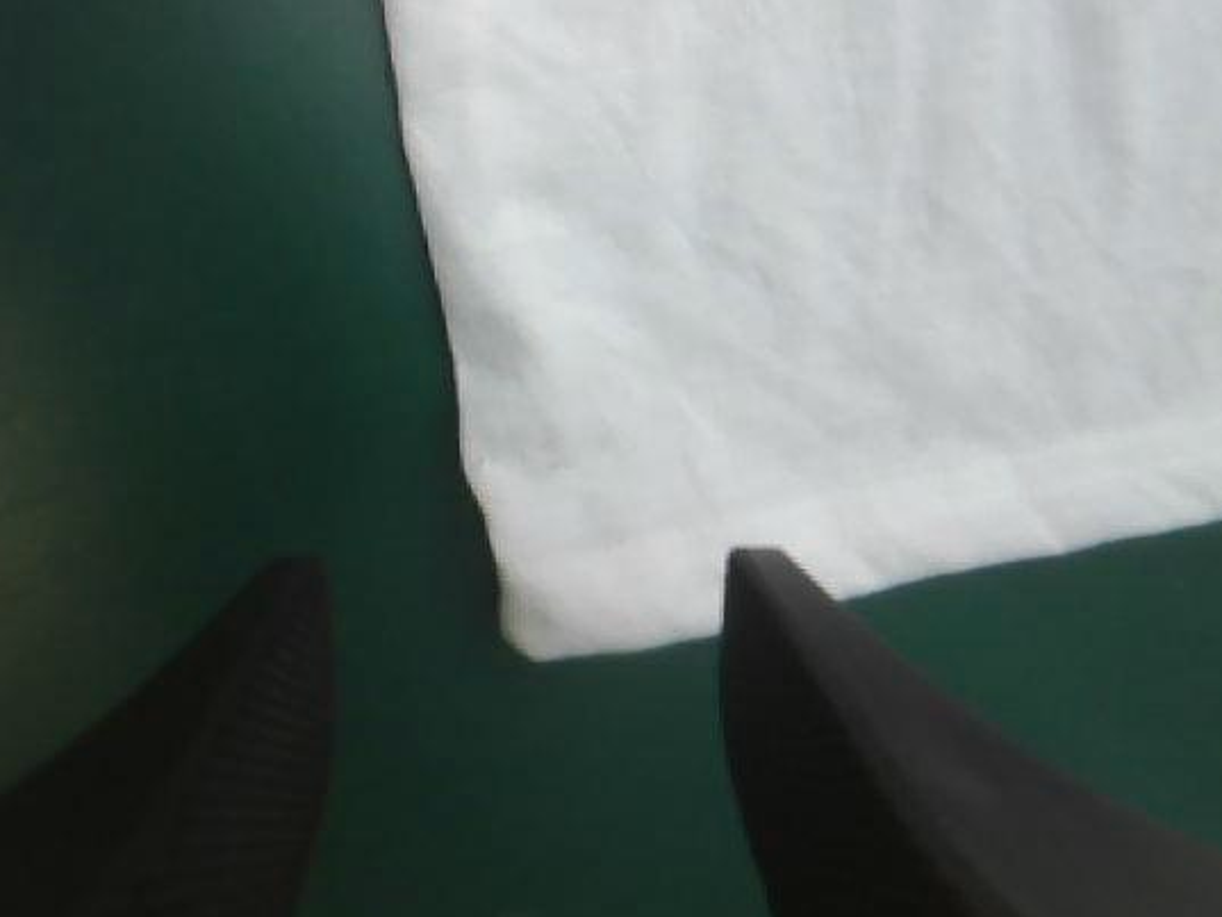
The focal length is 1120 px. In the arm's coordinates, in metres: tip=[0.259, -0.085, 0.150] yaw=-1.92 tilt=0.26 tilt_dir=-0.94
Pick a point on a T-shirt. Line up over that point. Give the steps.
T-shirt: pixel (824, 189)
Spot straight below the gripper: (465, 464)
Error right in the image: about 0.064 m
Error up in the image: about 0.044 m
Image right, in the arm's axes = (cos(yaw), sin(yaw)) = (cos(-1.92), sin(-1.92)) = (-0.342, -0.940)
Image up, in the arm's axes = (-sin(yaw), cos(yaw)) = (0.940, -0.342)
Move = error right * image right + error up * image up = 0.064 * (-0.342, -0.940) + 0.044 * (0.940, -0.342) = (0.019, -0.075) m
Goal = tip + move = (0.259, -0.085) + (0.019, -0.075) = (0.278, -0.160) m
Distance to move = sqrt(0.019^2 + (-0.075)^2) = 0.077 m
Lined up to begin with (within 0.02 m)? 0.077 >= 0.02, so no
